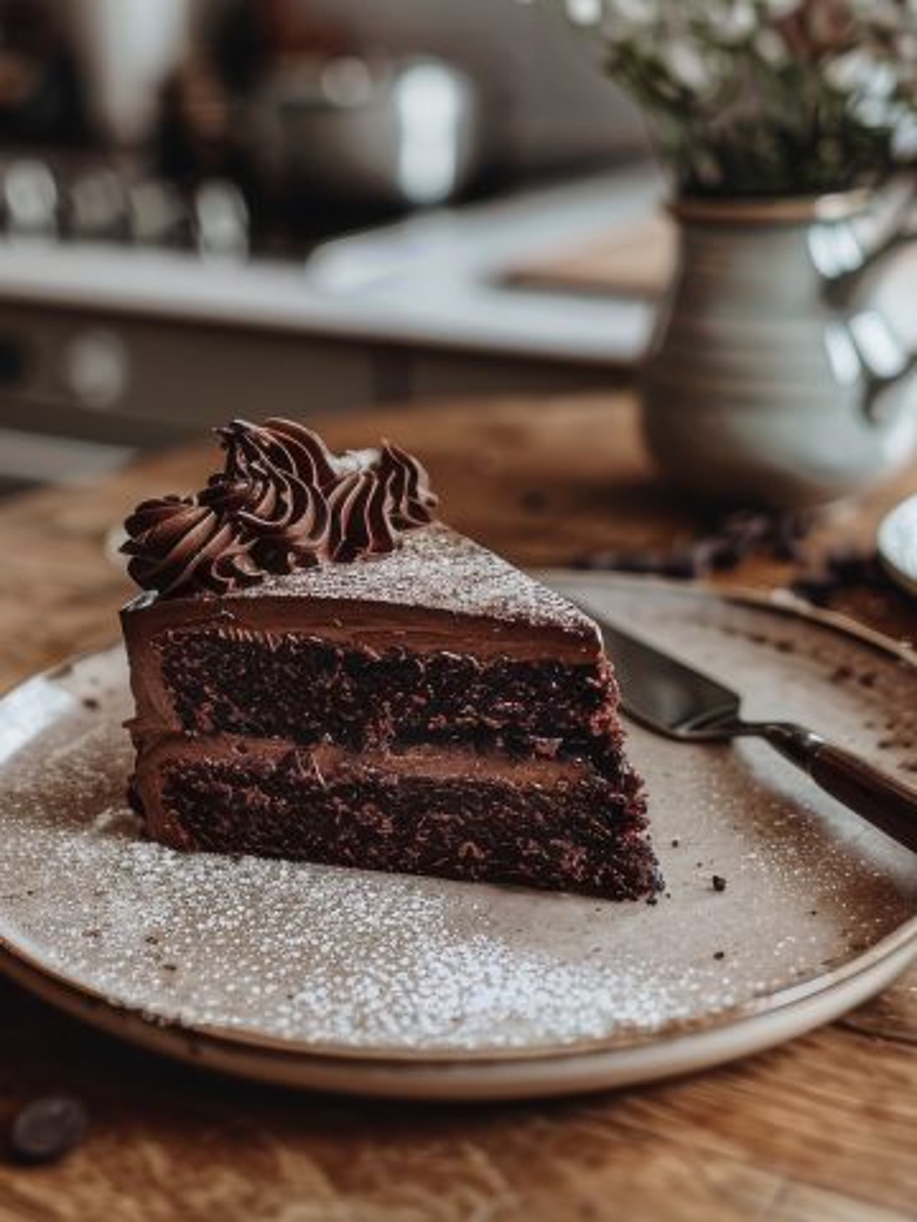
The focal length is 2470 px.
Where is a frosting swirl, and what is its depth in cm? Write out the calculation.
Pixel: (276, 512)
Edges: (123, 548), (426, 474)
Span in pixels = √((426 − 123)² + (548 − 474)²) = 312 px
True span ≈ 6.8 cm
Distance = focal length × true span / span in pixels = 2470 × 6.8 / 312 = 53.8 cm
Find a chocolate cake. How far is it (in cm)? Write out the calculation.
Pixel: (368, 681)
Edges: (128, 533), (653, 859)
Span in pixels = √((653 − 128)² + (859 − 533)²) = 618 px
True span ≈ 13.3 cm
Distance = focal length × true span / span in pixels = 2470 × 13.3 / 618 = 53.2 cm
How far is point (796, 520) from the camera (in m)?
0.709
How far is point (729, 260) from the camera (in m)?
0.696
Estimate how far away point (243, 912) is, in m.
0.490
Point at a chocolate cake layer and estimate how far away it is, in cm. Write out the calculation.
Pixel: (406, 810)
Edges: (136, 780), (640, 836)
Span in pixels = √((640 − 136)² + (836 − 780)²) = 507 px
True span ≈ 10.9 cm
Distance = focal length × true span / span in pixels = 2470 × 10.9 / 507 = 53.1 cm
